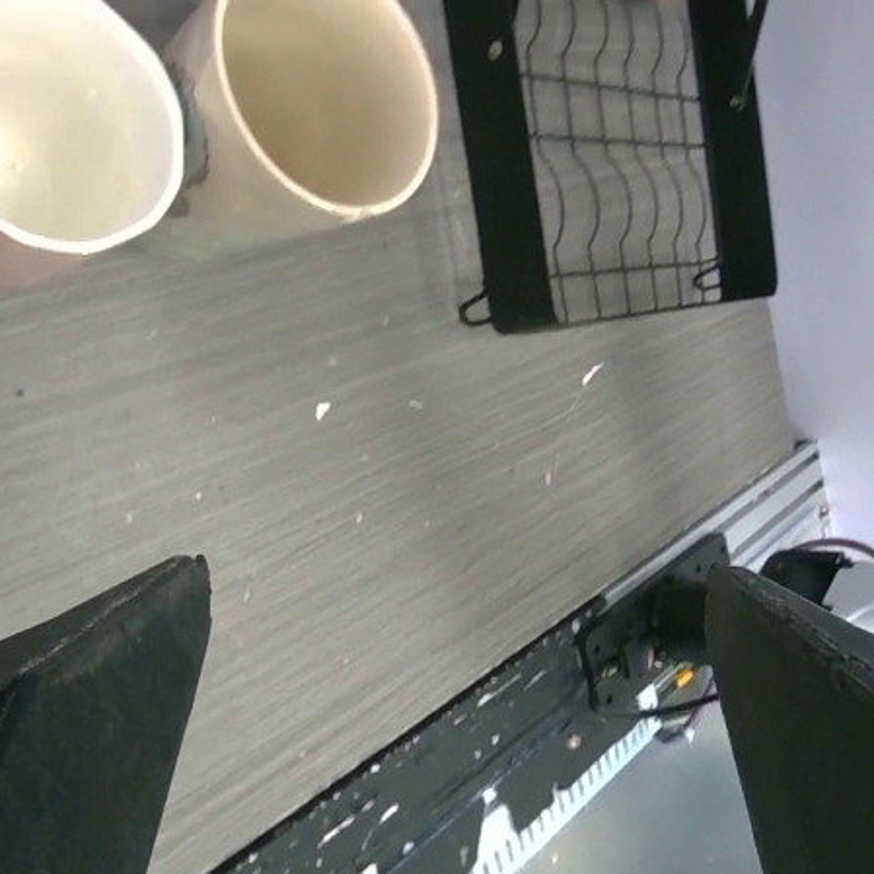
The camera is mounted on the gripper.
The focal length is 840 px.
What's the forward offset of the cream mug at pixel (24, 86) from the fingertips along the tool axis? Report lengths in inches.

Close to 7.9 inches.

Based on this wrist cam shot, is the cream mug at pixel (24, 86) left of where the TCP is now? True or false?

True

